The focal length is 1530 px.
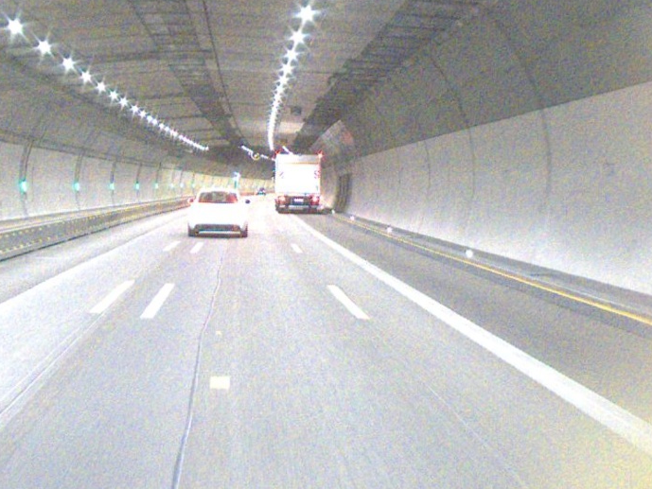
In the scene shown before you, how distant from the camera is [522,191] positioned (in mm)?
33515

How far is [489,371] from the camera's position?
1315 centimetres

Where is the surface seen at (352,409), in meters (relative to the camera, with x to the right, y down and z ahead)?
(0.18, 1.09, 10.68)

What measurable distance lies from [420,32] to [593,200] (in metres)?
10.6

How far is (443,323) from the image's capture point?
17.8 m

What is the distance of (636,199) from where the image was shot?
2393 centimetres

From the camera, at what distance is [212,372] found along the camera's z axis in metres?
12.7

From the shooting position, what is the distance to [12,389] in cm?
1150

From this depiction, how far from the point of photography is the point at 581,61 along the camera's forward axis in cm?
2604

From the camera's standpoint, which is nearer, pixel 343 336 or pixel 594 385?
pixel 594 385

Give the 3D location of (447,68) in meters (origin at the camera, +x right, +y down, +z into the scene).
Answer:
(3.10, -4.31, 39.30)

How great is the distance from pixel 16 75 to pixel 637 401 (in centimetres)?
3936

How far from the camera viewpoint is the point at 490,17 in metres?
30.5

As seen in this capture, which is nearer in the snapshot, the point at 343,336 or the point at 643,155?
the point at 343,336

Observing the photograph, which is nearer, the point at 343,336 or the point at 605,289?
the point at 343,336

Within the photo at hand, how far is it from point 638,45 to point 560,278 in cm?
449

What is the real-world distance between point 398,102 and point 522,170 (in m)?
19.3

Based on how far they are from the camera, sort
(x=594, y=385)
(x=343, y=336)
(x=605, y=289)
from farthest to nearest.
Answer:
(x=605, y=289)
(x=343, y=336)
(x=594, y=385)

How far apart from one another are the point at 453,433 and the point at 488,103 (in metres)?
27.0

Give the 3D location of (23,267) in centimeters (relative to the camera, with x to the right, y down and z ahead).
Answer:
(-557, 40, 2795)

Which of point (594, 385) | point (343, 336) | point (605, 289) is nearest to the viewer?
point (594, 385)

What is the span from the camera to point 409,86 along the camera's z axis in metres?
47.7

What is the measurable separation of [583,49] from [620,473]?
58.4ft
